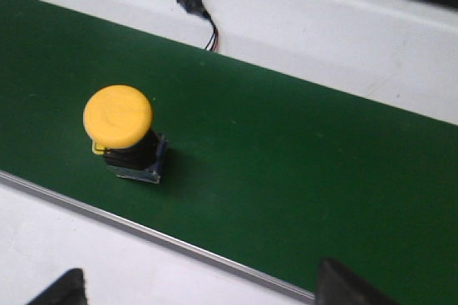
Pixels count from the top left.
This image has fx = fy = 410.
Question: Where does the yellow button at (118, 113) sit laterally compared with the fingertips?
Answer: For the fingers to line up with the yellow button at (118, 113), the hand should shift 4.6 cm to the left.

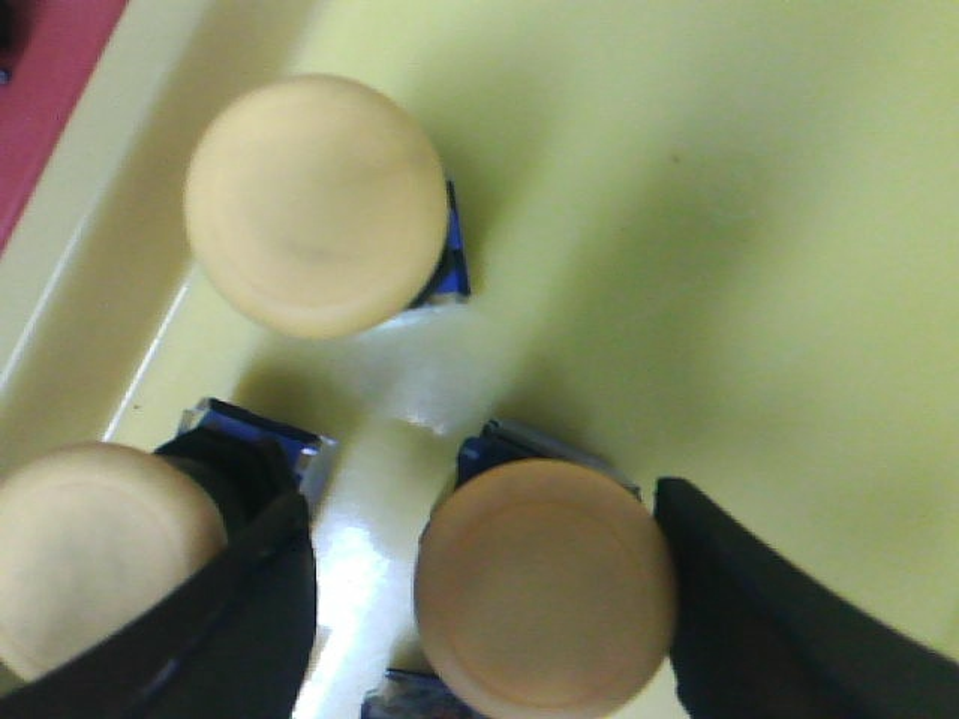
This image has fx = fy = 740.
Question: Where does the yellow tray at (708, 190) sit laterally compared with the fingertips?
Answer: For the fingers to line up with the yellow tray at (708, 190), the hand should shift 5.3 cm to the right.

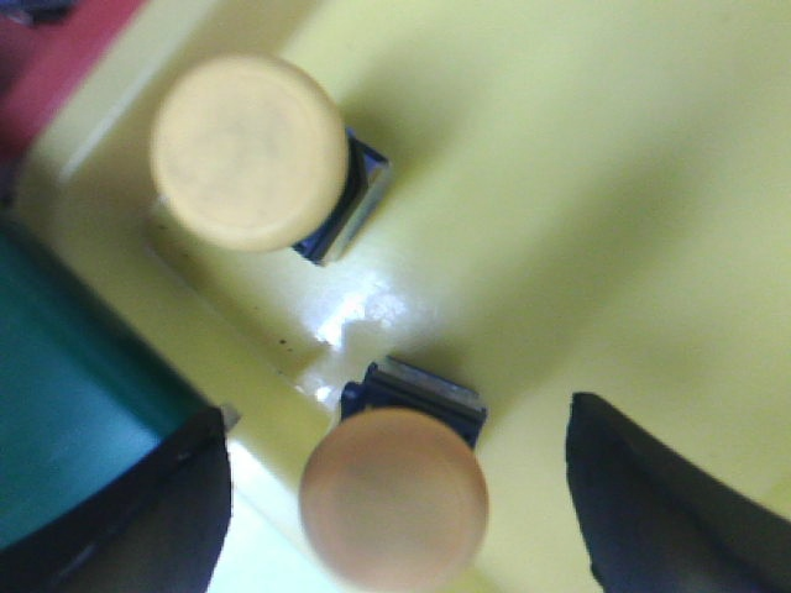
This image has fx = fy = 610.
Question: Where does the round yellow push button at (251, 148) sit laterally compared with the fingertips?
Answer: For the fingers to line up with the round yellow push button at (251, 148), the hand should shift 3.1 cm to the left.

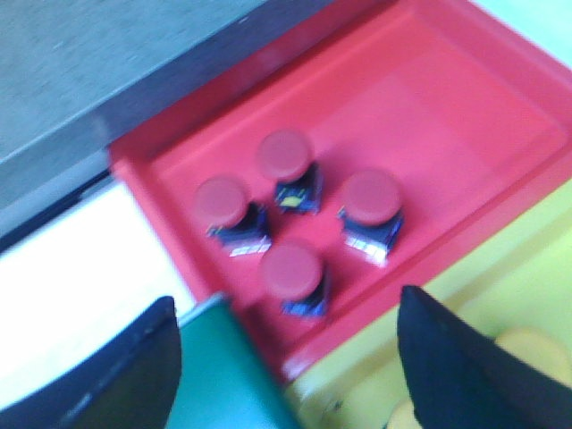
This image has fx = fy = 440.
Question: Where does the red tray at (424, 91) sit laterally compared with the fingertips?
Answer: For the fingers to line up with the red tray at (424, 91), the hand should shift 11.5 cm to the right.

